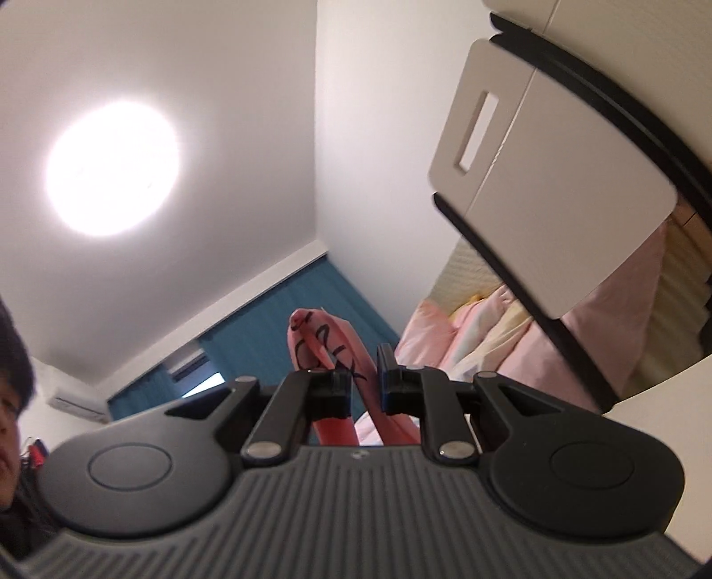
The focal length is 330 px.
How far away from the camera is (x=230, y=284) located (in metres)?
3.384

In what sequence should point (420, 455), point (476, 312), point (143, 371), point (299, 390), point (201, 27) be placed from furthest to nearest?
point (143, 371)
point (201, 27)
point (476, 312)
point (299, 390)
point (420, 455)

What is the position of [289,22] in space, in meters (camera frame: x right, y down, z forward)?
(-0.486, -1.761, 1.747)

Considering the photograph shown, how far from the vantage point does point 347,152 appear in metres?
2.397

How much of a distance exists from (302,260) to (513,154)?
3.492m

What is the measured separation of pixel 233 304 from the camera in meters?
3.443

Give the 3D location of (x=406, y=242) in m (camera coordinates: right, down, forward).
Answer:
(0.343, -0.261, 2.445)

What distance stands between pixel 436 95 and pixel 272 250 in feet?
8.237

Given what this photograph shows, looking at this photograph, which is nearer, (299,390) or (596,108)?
(299,390)

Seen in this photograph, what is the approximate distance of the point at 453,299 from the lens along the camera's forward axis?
203.4 centimetres

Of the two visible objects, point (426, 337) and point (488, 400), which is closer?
point (488, 400)

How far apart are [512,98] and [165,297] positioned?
128.93 inches

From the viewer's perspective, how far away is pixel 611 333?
49.6 cm

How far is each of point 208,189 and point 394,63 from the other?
173.6cm

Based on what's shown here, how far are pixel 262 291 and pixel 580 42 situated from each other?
361.7cm

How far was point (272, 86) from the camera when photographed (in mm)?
2103

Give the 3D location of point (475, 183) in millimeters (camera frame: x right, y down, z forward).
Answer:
(183, -150, 490)

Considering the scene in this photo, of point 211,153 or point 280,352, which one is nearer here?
point 211,153

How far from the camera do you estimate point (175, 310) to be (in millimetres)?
3045

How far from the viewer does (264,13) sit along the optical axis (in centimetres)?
158.7

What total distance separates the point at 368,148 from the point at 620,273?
187.6 cm

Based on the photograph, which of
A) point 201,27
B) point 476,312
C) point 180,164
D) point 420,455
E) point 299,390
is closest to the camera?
point 420,455

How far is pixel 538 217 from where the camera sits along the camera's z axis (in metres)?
0.410
